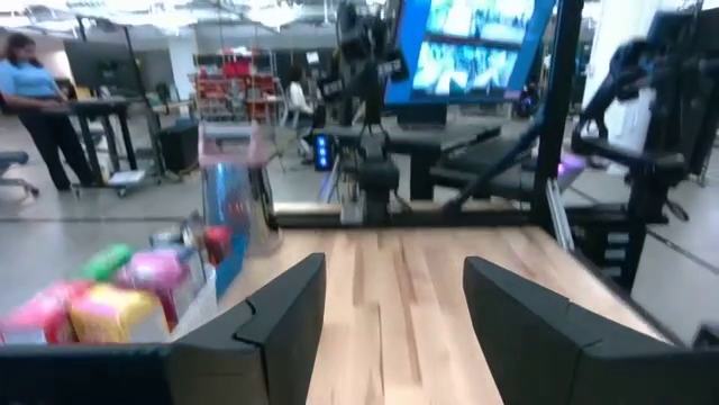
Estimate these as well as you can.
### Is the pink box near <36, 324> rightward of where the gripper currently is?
No.

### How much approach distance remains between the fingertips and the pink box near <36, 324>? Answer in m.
0.168 m or so.

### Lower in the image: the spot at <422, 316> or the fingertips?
The spot at <422, 316> is lower in the image.

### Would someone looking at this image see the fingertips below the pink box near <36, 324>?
No.

